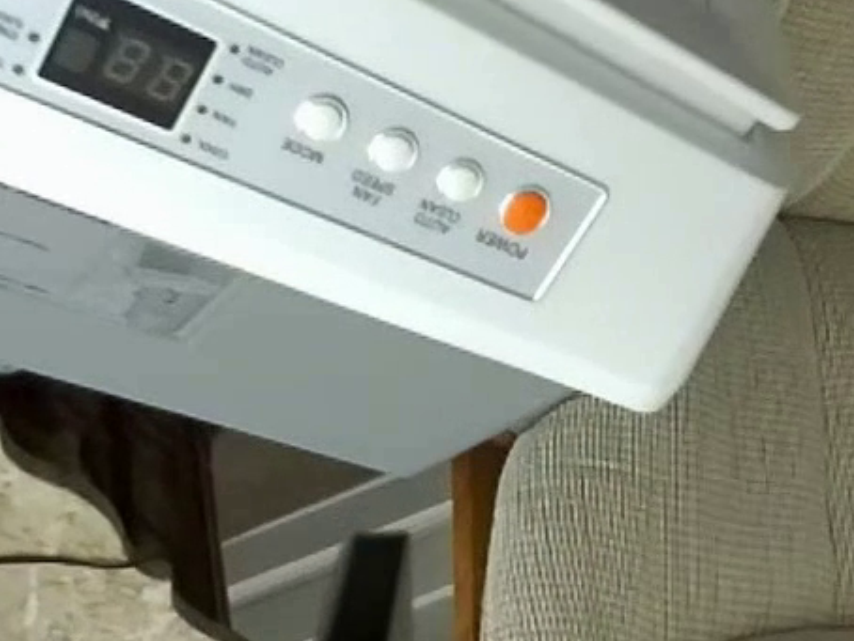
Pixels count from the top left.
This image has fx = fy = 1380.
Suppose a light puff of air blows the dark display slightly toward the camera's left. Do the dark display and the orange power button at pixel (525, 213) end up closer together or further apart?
further apart
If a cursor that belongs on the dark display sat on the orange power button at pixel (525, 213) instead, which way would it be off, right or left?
right
